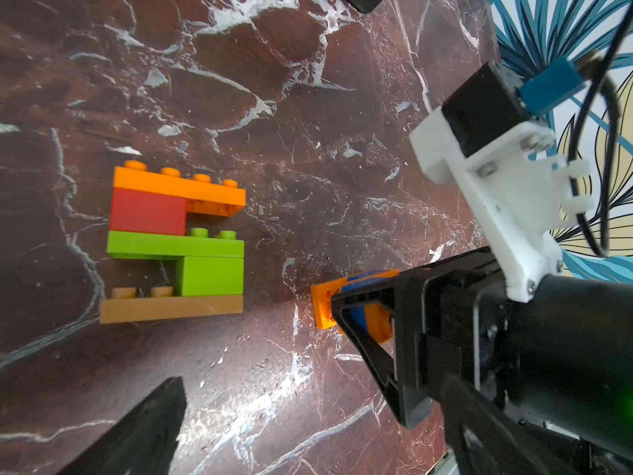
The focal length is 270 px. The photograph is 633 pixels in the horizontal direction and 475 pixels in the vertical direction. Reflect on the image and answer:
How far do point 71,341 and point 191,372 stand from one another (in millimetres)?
62

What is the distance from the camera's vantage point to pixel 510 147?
0.11 metres

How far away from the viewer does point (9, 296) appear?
12.0 cm

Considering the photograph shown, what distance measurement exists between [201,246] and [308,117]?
0.15 meters

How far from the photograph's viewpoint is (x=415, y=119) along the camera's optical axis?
1.086ft

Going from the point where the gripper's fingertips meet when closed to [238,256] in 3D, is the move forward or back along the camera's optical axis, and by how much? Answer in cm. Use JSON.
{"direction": "forward", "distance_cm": 5.6}

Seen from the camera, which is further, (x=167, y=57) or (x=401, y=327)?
(x=167, y=57)

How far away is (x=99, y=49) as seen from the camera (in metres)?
0.15

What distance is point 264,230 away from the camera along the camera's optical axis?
197 mm

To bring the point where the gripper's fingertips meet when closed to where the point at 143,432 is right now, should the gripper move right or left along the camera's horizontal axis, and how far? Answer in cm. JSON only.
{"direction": "left", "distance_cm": 4.5}

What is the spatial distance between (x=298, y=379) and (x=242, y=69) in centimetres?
22.4

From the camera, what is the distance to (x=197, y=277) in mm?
138

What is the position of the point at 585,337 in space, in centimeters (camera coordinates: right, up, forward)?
(9.3, -3.2, 9.3)

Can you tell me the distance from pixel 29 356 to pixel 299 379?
0.15 metres

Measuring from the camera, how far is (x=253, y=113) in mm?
204

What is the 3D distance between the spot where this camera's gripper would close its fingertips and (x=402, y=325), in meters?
0.05

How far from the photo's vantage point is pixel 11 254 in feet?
0.40

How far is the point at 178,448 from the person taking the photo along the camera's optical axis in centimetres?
15.0

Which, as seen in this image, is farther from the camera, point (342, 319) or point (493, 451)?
point (342, 319)

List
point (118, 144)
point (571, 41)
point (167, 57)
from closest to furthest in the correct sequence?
1. point (118, 144)
2. point (167, 57)
3. point (571, 41)

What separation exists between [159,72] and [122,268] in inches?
4.62

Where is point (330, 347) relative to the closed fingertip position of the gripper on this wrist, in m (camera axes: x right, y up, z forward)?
(0.013, -0.034, 0.123)

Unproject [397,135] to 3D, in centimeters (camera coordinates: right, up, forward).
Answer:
(9.2, 10.9, 30.6)

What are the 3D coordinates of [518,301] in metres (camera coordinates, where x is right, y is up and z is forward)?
(0.083, -0.024, 0.111)

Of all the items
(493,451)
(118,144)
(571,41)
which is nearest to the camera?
(493,451)

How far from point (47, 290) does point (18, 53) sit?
11.3 centimetres

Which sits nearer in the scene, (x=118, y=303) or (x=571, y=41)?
(x=118, y=303)
